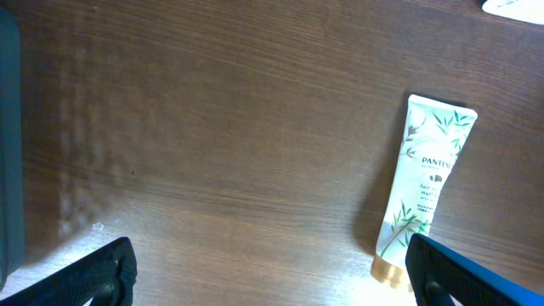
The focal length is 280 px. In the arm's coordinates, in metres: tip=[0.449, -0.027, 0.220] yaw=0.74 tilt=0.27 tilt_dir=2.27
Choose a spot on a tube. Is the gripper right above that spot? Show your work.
Tube: at (439, 121)
Going straight down, the gripper lands at: (270, 145)
Offset right in the image ~ 0.182 m
Offset up in the image ~ 0.030 m
Image right, in the arm's axes = (cos(yaw), sin(yaw)) = (cos(0.74), sin(0.74)) = (0.738, 0.674)
Image up, in the arm's axes = (-sin(yaw), cos(yaw)) = (-0.674, 0.738)
Move = offset right * image right + offset up * image up = 0.182 * (0.738, 0.674) + 0.030 * (-0.674, 0.738) = (0.114, 0.145) m
Target = tip + move = (0.449, -0.027) + (0.114, 0.145) = (0.563, 0.118) m
Length of the move = sqrt(0.114**2 + 0.145**2) = 0.184 m
Lined up (within 0.02 m)? 0.184 >= 0.02, so no
